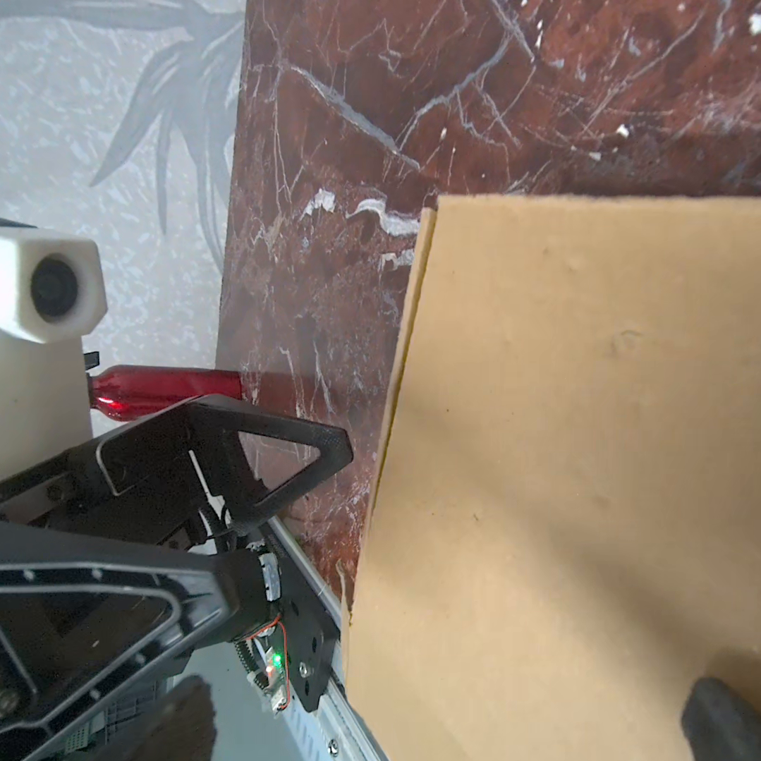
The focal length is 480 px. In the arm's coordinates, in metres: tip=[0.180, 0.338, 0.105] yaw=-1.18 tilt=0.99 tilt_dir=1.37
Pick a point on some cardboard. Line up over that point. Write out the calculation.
Cardboard: pixel (716, 410)
Where the gripper would land: (566, 641)
Gap right in the picture ≈ 0.036 m
Gap up in the picture ≈ 0.053 m
Picture right, in the arm's axes = (cos(yaw), sin(yaw)) = (cos(-1.18), sin(-1.18)) = (0.381, -0.925)
Picture up, in the arm's axes = (-sin(yaw), cos(yaw)) = (0.925, 0.381)
Move = gap right × picture right + gap up × picture up = 0.036 × (0.381, -0.925) + 0.053 × (0.925, 0.381) = (0.063, -0.013) m
Target = tip + move = (0.180, 0.338) + (0.063, -0.013) = (0.243, 0.325) m
Length of the move = √(0.063² + (-0.013)²) = 0.064 m
Already lined up (within 0.02 m)? 0.064 ≥ 0.02, so no
